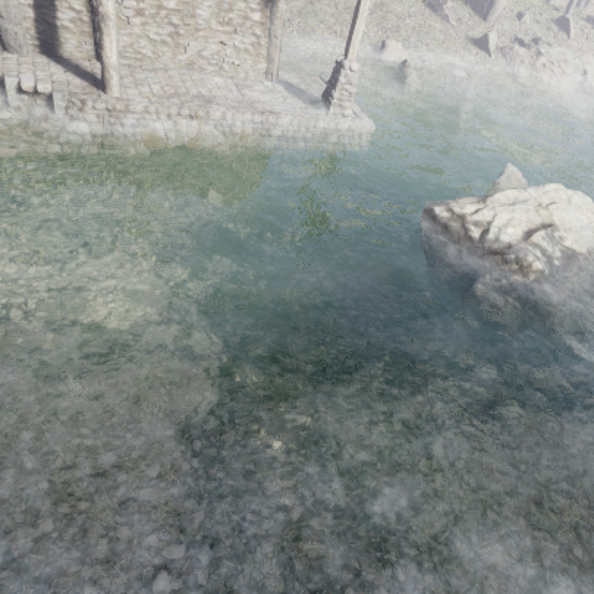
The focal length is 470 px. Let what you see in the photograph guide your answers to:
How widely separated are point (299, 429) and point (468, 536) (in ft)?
9.97

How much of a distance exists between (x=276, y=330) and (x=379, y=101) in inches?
490

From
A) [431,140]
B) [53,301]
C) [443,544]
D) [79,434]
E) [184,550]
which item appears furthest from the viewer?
[431,140]

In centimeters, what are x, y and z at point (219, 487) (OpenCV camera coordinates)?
(-110, 277, 676)

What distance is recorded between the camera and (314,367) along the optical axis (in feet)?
28.7

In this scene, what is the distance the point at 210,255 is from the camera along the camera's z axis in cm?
1073

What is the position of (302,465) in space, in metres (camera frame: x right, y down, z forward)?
(0.11, 2.64, 7.18)

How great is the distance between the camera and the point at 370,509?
6741 mm

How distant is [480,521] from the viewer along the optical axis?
6.75 m

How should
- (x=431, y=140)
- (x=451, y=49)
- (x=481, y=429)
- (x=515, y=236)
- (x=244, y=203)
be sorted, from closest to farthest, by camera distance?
(x=481, y=429) → (x=515, y=236) → (x=244, y=203) → (x=431, y=140) → (x=451, y=49)

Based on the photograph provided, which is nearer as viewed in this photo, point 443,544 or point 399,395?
point 443,544

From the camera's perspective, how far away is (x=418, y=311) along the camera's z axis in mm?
10393

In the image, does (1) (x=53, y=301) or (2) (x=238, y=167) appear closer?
(1) (x=53, y=301)

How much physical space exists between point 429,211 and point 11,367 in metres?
9.02

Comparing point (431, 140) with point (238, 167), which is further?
point (431, 140)

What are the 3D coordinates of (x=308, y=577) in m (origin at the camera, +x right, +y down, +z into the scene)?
(0.17, 3.66, 5.93)

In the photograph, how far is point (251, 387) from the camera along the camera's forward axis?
819cm

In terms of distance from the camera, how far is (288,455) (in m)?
7.29

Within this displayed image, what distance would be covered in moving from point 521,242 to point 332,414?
20.2 ft

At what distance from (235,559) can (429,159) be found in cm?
1399

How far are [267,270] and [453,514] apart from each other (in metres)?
6.26

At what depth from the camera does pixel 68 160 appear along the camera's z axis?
485 inches

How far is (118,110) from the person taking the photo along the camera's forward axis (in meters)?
12.4
